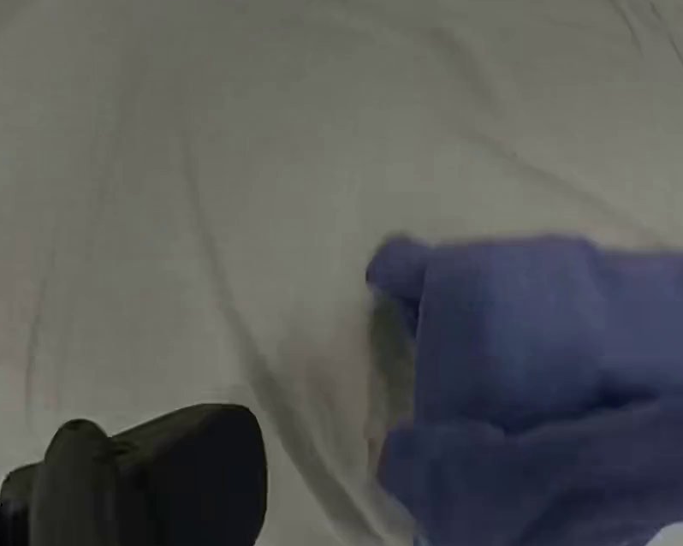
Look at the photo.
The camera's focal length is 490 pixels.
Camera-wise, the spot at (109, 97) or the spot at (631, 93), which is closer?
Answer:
the spot at (631, 93)
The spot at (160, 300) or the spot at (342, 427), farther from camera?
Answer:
the spot at (160, 300)
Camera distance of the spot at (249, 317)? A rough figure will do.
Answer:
0.21 meters
